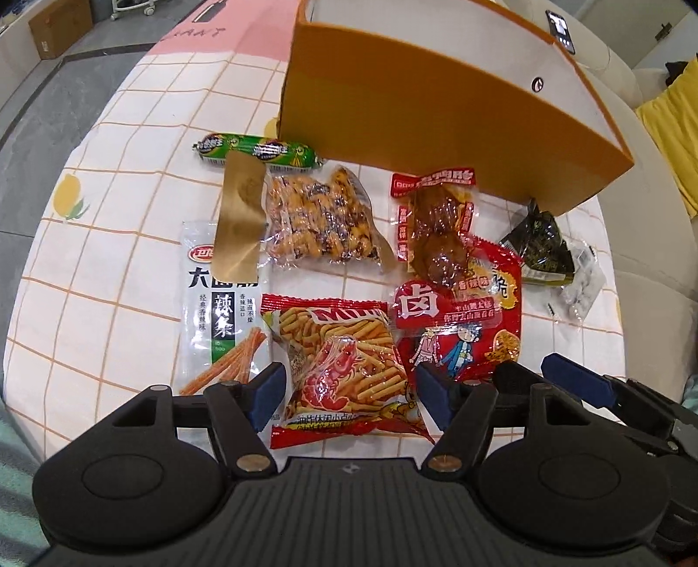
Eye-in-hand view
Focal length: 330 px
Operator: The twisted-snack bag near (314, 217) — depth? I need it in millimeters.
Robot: 195 millimeters
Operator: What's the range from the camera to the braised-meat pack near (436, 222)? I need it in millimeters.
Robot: 213 millimeters
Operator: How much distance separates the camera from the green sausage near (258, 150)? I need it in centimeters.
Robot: 20.3 centimeters
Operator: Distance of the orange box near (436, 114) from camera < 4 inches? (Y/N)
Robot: N
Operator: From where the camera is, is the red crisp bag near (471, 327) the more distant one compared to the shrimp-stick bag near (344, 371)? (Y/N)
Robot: Y
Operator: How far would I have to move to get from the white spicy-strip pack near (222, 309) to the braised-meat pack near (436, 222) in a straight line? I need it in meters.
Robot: 0.149 meters
